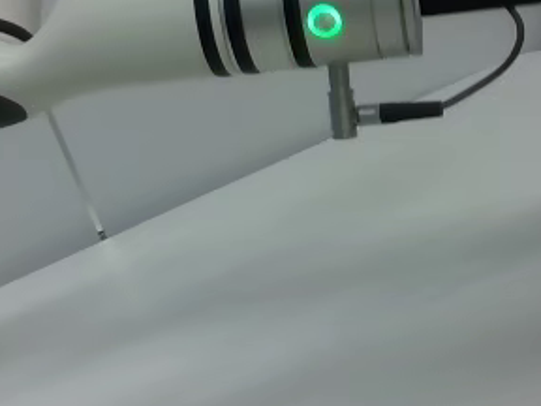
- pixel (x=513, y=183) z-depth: 0.696 metres
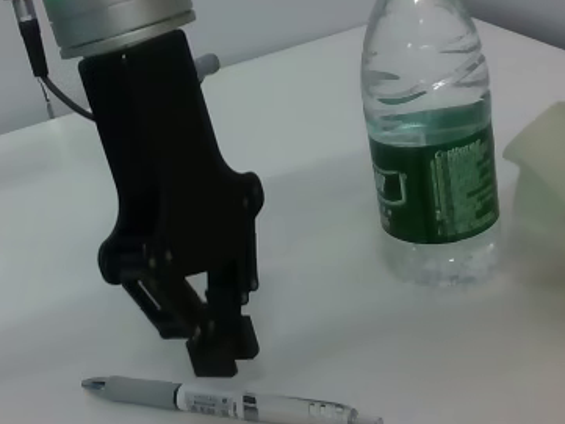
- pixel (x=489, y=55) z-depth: 0.792 metres
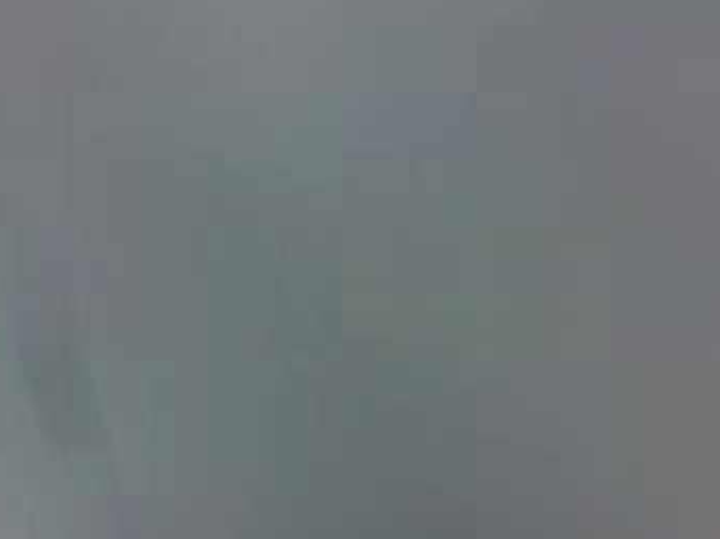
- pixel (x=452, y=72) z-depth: 0.372 metres
